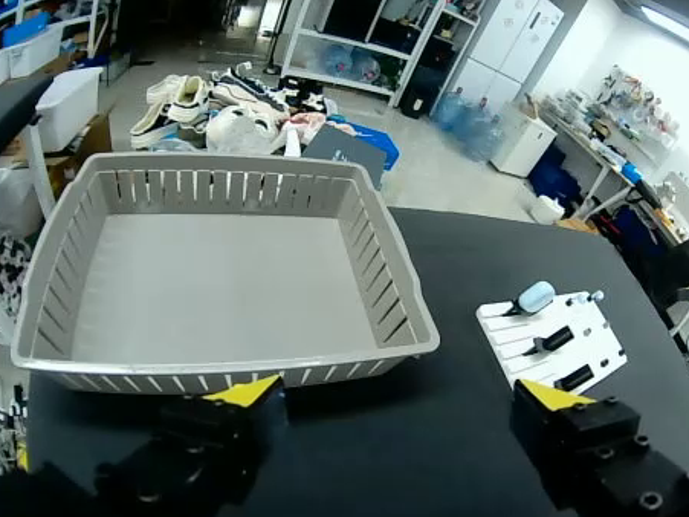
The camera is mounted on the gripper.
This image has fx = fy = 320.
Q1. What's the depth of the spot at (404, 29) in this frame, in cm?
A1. ~250.8cm

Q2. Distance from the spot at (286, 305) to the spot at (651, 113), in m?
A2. ~3.755m

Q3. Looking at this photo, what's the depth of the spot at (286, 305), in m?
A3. ~0.319m

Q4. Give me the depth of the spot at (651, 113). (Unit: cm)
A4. ~186.5cm

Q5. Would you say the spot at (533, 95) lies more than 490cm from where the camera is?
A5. no

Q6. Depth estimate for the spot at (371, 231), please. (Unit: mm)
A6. ~341mm

